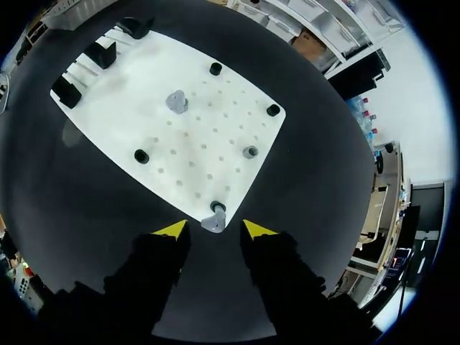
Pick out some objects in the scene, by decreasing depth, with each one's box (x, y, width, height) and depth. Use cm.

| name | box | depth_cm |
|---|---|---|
| gray plastic knob | [242, 146, 17, 13] | 14.5 |
| white perforated board | [50, 28, 235, 196] | 13.7 |
| gray plastic knob | [166, 90, 22, 24] | 10.5 |
| gray plastic knob | [201, 204, 25, 30] | 10.5 |

